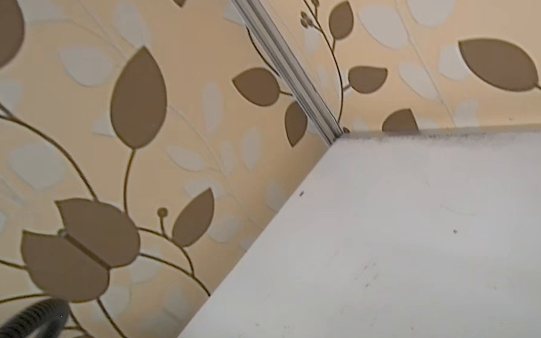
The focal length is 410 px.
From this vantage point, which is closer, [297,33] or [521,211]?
[521,211]

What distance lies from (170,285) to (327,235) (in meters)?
0.320

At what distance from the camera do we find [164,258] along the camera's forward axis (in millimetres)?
773

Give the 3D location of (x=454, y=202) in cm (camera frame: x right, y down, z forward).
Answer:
(24.1, 4.0, 49.0)

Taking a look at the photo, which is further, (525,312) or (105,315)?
(105,315)

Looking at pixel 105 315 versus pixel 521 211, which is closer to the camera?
pixel 521 211

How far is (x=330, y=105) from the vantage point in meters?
0.872

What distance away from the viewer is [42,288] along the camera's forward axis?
692mm

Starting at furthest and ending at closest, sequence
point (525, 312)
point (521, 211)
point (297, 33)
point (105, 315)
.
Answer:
point (297, 33) → point (105, 315) → point (521, 211) → point (525, 312)

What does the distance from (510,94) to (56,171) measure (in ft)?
2.200

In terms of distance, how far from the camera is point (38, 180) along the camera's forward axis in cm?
69.1

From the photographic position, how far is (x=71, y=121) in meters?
0.708

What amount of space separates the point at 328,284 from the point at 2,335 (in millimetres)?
413

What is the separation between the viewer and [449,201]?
0.499m

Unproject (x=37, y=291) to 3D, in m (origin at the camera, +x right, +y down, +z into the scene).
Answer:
(-0.334, 0.176, 0.688)

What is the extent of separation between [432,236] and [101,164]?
52.7 cm

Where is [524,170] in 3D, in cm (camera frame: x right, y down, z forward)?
(31.4, 0.0, 44.9)

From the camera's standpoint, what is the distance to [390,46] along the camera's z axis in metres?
0.636

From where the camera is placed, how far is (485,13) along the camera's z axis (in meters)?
0.480

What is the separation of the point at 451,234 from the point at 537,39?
0.800 ft

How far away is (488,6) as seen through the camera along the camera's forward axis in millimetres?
474

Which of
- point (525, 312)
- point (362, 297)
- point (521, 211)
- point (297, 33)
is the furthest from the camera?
point (297, 33)

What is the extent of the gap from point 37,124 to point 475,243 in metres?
0.628
